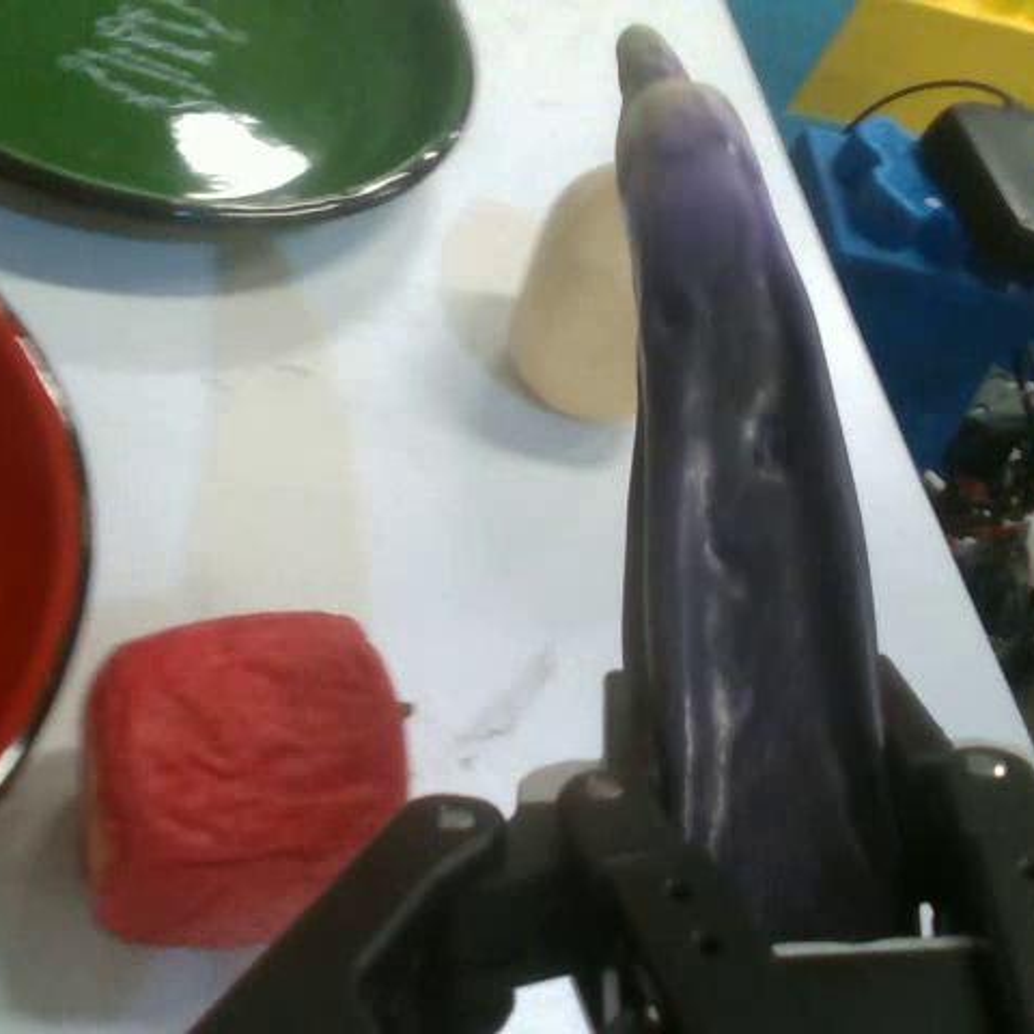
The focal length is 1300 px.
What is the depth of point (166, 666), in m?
0.262
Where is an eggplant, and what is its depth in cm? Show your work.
Location: (748, 623)
Opposite edges: (630, 496), (849, 474)
Apparent size = sqrt((849 - 630)^2 + (496 - 474)^2) = 220 px
Physical size ≈ 3.0 cm
Depth = focal length * physical size / apparent size = 1300 * 3.0 / 220 = 17.7 cm
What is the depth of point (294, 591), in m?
0.352
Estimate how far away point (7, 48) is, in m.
0.421
